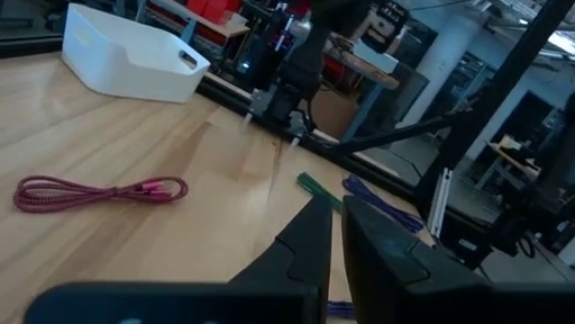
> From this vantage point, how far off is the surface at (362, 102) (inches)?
about 96.5 inches
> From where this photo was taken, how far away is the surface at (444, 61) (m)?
about 4.914 meters
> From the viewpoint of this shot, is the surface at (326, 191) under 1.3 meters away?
yes
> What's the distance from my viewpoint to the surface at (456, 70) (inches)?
about 194.1 inches
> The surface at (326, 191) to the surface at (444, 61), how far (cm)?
about 500.7 centimeters
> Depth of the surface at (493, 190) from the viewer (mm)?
about 4825 millimeters
